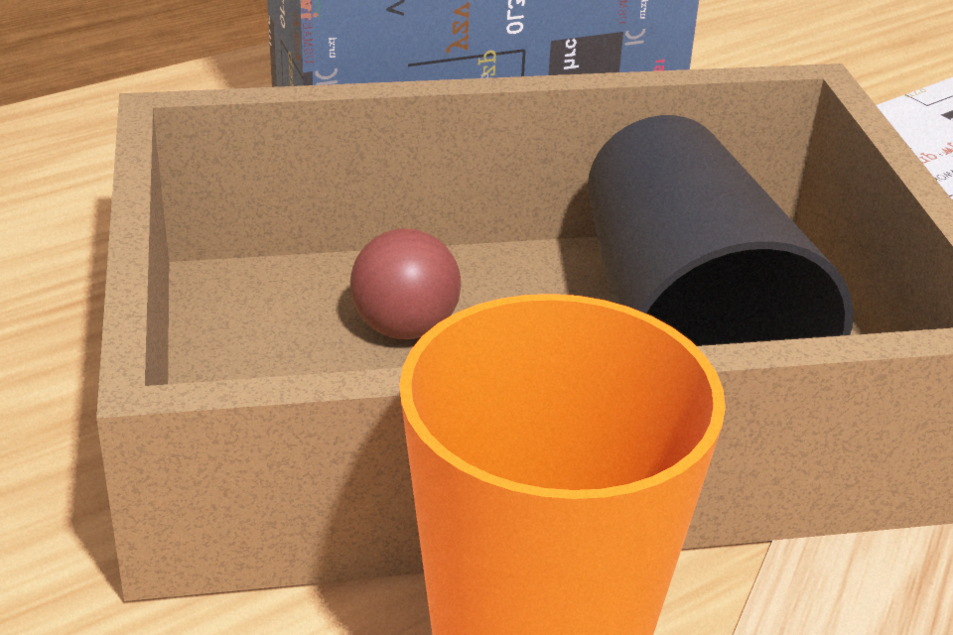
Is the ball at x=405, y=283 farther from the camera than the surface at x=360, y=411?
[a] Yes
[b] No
a
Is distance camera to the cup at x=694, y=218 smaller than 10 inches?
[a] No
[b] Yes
a
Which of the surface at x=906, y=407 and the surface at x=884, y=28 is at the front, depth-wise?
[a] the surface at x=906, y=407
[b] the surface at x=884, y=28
a
